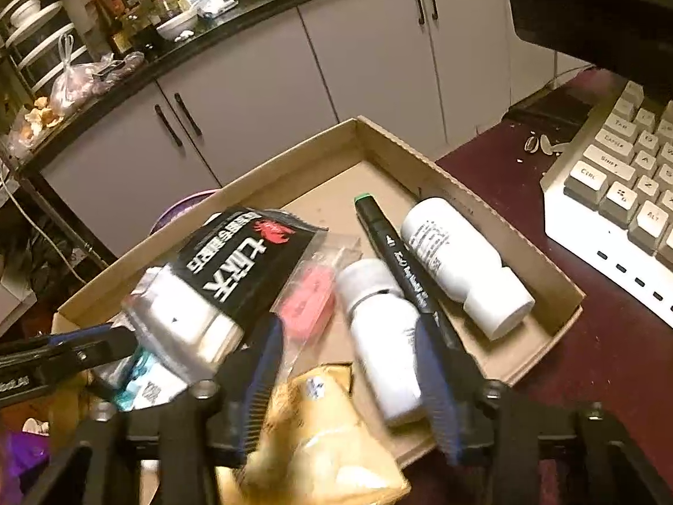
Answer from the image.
width check, the white pill bottle @ (447, 244) vs 80 millimetres: is it wider
Yes or no? no
The beige keyboard @ (643, 224) — depth? A rough figure will do. 153 millimetres
